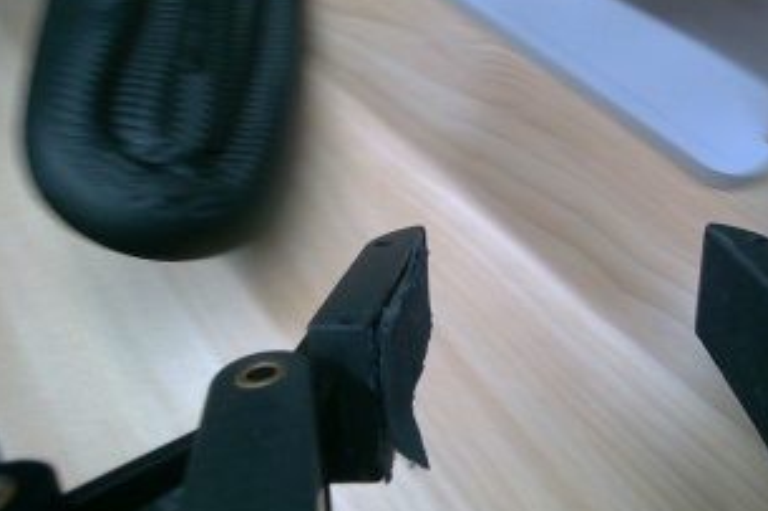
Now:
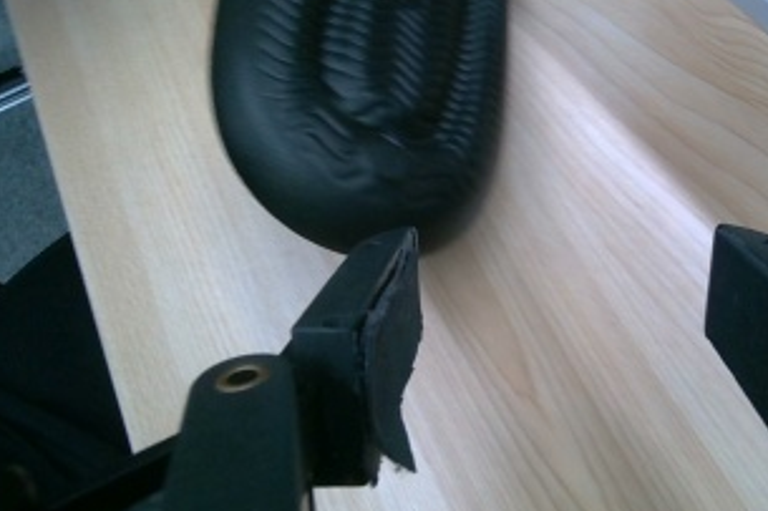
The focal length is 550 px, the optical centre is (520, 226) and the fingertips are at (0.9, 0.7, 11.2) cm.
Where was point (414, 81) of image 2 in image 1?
[200, 126]
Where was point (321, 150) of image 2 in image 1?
[113, 183]
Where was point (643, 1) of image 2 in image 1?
[419, 40]
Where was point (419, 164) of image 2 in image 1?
[203, 186]
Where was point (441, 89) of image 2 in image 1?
[226, 129]
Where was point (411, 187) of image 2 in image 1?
[195, 202]
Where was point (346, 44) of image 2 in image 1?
[135, 105]
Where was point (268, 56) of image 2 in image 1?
[61, 121]
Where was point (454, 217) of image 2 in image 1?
[243, 222]
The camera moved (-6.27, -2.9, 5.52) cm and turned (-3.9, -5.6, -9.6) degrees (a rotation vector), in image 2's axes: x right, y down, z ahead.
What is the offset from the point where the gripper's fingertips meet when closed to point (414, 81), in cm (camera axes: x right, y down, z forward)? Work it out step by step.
Same point in image 1: (200, 126)
Lens distortion: small
With the camera's turn undone = (200, 126) rotated by (3.9, 5.6, 9.6) degrees = (286, 46)
Parallax in x = 286 - 414 = -128 px
Pixels from centre = 286 - 520 = -234 px
Depth = (focal length * move right - pixels from centre * move ahead) / parallax = (550 * (-6.27) - (-234) * 5.52) / (-128) = (-3448.5 - (-1291.68)) / (-128) = -2156.82 / (-128) = 16.9 cm
Right of the camera = (x - centre x) * depth / focal length = (414 - 520) * 16.9 / 550 = -3.3 cm
Down from the camera = (y - centre y) * depth / focal length = (81 - 226) * 16.9 / 550 = -4.5 cm
Offset = (right, down, depth) - fingertips = (-3.3, -4.5, 16.9) - (0.9, 0.7, 11.2) = (-4.2, -5.2, 5.7) cm
Would closing now pinch that exact spot? no
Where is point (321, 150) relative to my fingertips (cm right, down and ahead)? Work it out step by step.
Same point in image 1: (113, 183)
Lens distortion: small
With the camera's turn undone = (113, 183) rotated by (3.9, 5.6, 9.6) degrees = (202, 89)
Parallax in x = 202 - 321 = -119 px
Pixels from centre = 202 - 520 = -318 px
Depth = (focal length * move right - pixels from centre * move ahead) / parallax = (550 * (-6.27) - (-318) * 5.52) / (-119) = (-3448.5 - (-1755.36)) / (-119) = -1693.14 / (-119) = 14.2 cm
Right of the camera = (x - centre x) * depth / focal length = (321 - 520) * 14.2 / 550 = -5.1 cm
Down from the camera = (y - centre y) * depth / focal length = (150 - 226) * 14.2 / 550 = -2.0 cm
Offset = (right, down, depth) - fingertips = (-5.1, -2.0, 14.2) - (0.9, 0.7, 11.2) = (-6.0, -2.7, 3.0) cm
Would closing now pinch that exact spot? no
